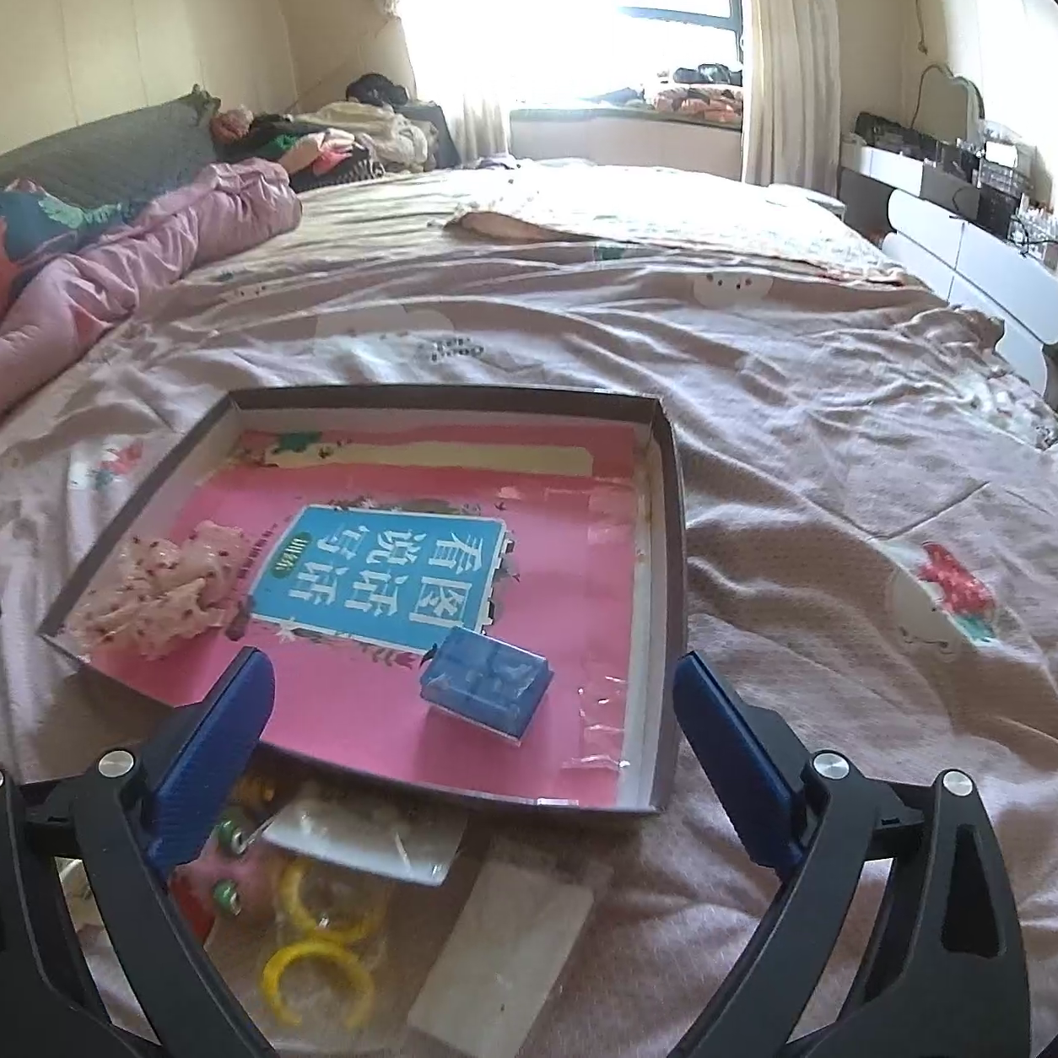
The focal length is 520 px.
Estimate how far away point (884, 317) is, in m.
0.408
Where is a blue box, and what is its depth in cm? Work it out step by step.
Pixel: (487, 678)
Edges: (428, 655), (539, 704)
Apparent size = √((539 − 428)² + (704 − 655)²) = 121 px
True size ≈ 4.6 cm
Distance = focal length × true size ÷ apparent size = 520 × 4.6 ÷ 121 = 19.8 cm
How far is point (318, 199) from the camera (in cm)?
133.9
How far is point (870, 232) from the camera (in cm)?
151.1
